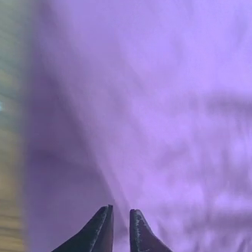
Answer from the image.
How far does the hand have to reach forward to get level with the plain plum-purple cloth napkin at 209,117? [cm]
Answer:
~7.6 cm.
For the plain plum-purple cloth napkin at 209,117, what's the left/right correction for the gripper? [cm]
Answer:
Right 5.7 cm.
